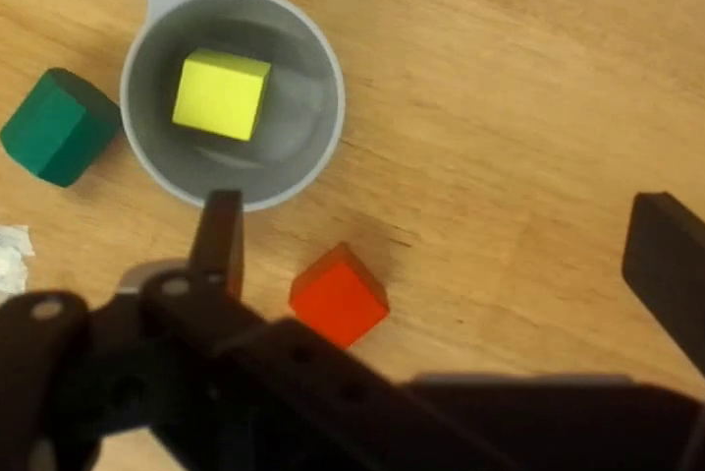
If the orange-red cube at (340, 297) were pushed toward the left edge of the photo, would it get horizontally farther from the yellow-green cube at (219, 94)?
no
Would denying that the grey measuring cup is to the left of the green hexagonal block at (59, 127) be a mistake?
no
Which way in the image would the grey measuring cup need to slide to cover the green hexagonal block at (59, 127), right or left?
left
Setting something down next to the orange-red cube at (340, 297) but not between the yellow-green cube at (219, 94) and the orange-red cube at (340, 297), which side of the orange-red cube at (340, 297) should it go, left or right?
right
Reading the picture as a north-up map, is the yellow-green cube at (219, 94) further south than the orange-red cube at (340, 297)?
no
